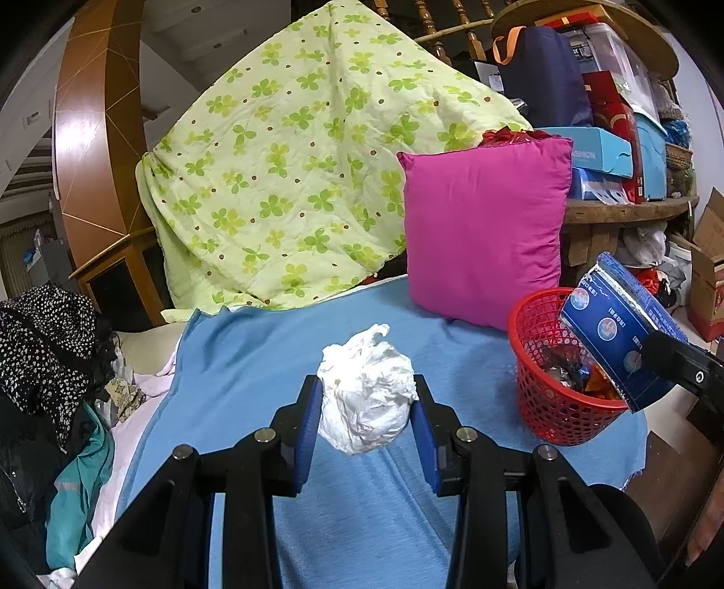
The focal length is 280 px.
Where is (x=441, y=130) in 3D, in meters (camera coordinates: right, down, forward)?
(0.220, -0.497, 0.623)

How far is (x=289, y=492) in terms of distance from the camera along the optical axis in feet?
0.219

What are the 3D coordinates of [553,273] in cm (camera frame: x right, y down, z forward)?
(33.3, -6.5, 39.5)

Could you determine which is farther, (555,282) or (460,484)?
(555,282)

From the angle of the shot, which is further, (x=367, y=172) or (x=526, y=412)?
(x=367, y=172)

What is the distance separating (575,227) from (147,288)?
4.540 ft

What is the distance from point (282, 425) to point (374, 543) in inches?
10.78

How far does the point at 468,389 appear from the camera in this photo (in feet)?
1.368

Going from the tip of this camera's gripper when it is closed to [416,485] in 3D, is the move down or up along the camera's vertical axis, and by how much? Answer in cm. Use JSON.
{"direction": "down", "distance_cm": 18.1}

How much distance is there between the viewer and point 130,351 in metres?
0.723

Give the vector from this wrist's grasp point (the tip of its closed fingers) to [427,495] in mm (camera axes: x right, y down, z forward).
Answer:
(81, 188, 147)

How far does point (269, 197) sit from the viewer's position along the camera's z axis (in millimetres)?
990

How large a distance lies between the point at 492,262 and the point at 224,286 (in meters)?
0.944

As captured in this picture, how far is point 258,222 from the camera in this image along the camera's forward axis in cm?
99.9

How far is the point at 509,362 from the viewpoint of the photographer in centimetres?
44.0

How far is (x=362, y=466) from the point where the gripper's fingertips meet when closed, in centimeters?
26.4

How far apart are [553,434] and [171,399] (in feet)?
2.590

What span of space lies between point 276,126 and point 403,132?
561mm

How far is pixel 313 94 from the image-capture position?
876mm

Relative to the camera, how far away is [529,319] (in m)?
0.366

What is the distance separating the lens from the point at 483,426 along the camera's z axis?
0.344 m

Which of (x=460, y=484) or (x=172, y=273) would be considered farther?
(x=172, y=273)

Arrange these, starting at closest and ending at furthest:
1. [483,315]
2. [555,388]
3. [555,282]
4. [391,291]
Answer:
1. [555,388]
2. [555,282]
3. [483,315]
4. [391,291]

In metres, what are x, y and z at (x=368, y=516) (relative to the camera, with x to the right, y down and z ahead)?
(0.008, 0.245, 0.266)

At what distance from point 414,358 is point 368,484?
0.253m

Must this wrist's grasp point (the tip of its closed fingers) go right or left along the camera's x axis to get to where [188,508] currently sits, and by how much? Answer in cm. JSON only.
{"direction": "left", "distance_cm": 4.3}

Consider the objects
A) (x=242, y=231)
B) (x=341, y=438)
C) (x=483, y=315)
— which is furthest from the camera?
(x=242, y=231)
